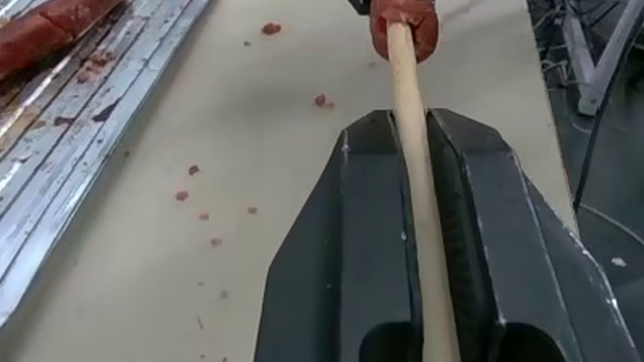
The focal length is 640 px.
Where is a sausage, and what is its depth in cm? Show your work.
Pixel: (62, 18)
Opposite edges: (37, 7), (60, 48)
Size in pixels = √((60 - 37)² + (48 - 7)²) = 47 px
Real size ≈ 1.9 cm
Distance from the camera = focal length × real size / size in pixels = 640 × 1.9 / 47 = 25.9 cm
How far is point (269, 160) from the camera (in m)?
0.229
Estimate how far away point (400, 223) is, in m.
0.069
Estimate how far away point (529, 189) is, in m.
0.074
